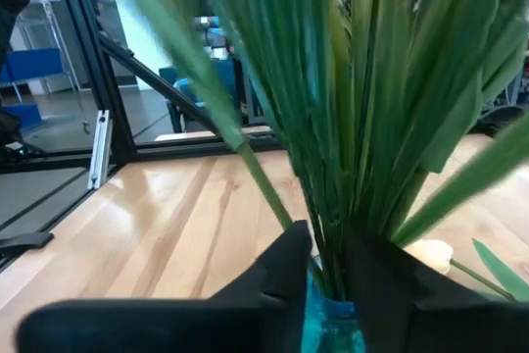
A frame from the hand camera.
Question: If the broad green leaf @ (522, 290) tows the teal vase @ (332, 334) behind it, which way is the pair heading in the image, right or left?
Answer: Right

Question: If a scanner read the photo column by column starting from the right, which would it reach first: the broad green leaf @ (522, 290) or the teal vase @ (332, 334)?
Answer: The broad green leaf

